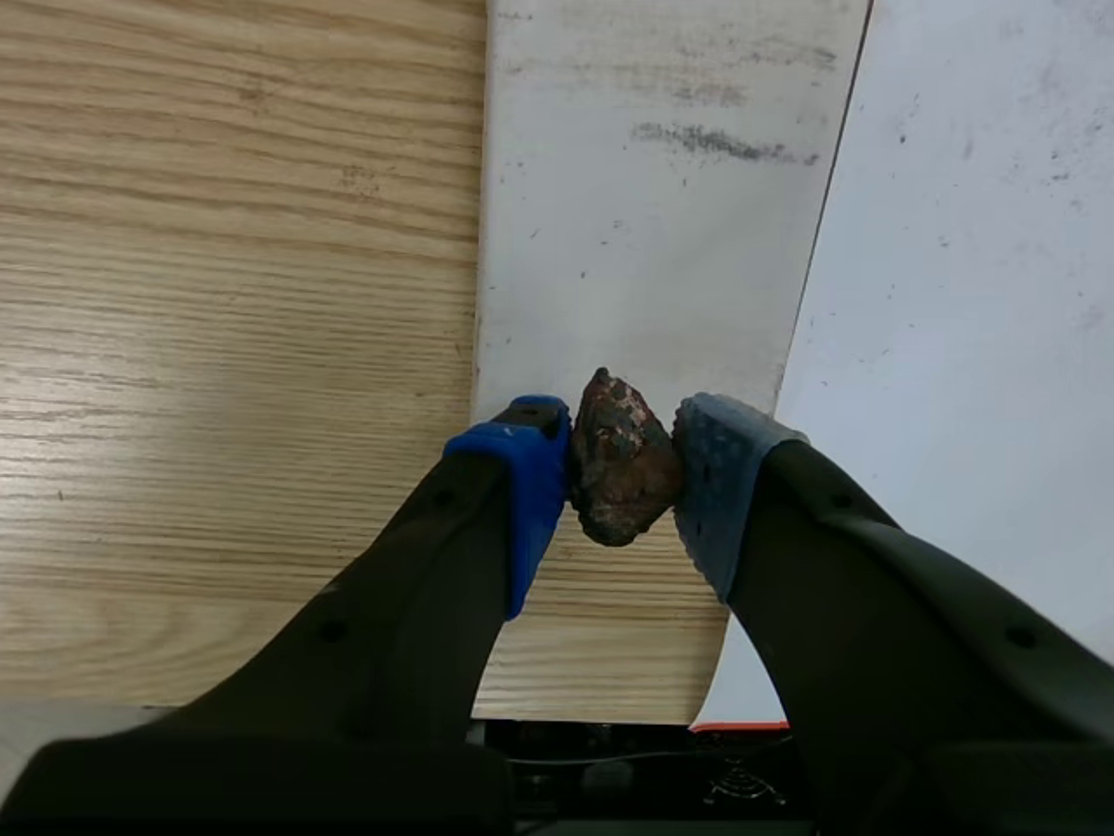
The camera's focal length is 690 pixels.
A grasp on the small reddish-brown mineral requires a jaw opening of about 2 cm.
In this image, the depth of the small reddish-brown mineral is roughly 13 cm.
